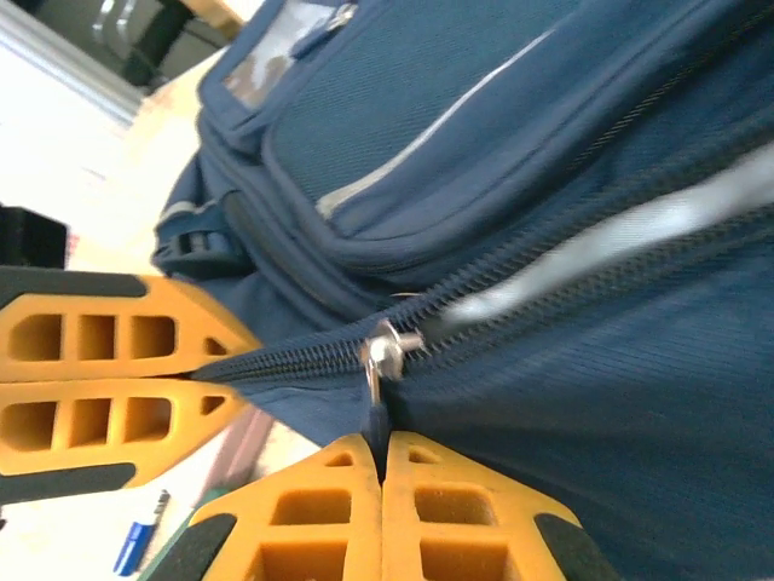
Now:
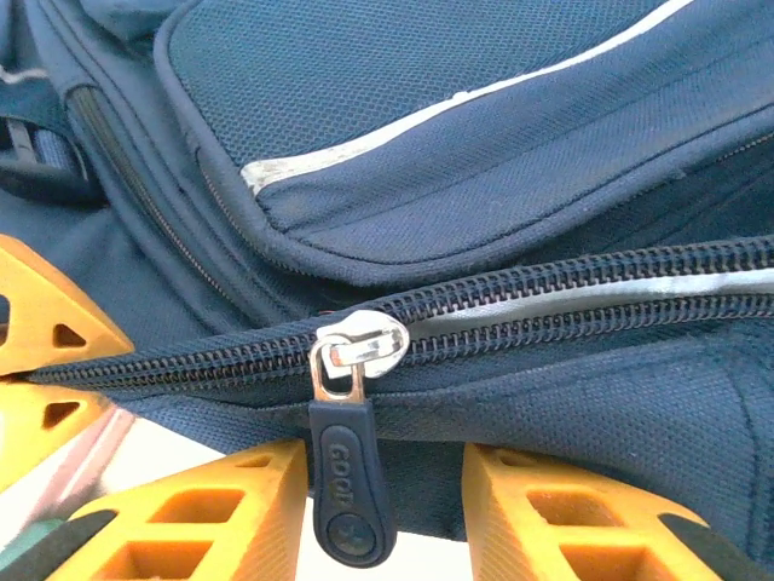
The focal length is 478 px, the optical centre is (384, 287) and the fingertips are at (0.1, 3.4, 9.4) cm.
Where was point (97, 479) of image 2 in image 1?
[254, 463]
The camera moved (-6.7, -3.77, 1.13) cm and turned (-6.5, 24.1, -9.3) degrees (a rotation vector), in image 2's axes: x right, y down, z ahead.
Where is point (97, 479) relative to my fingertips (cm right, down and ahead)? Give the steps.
Same point in image 1: (254, 463)
Lens distortion: small
Without the rotation = (254, 463) rotated by (6.5, -24.1, 9.3) degrees = (-28, 393)
Shift in x = -28 - 97 = -125 px
Pixels from centre = -28 - 384 = -412 px
Depth = (focal length * move right - pixels from centre * move ahead) / shift = (478 * (-6.7) - (-412) * 1.13) / (-125) = (-3202.6 - (-465.56)) / (-125) = -2737.04 / (-125) = 21.9 cm
Right of the camera ~ -13.3 cm
Down from the camera ~ 8.9 cm
From the fingertips = (right, down, depth) - fingertips = (-13.3, 8.9, 21.9) - (0.1, 3.4, 9.4) = (-13.4, 5.5, 12.5) cm
Between the fingers? no
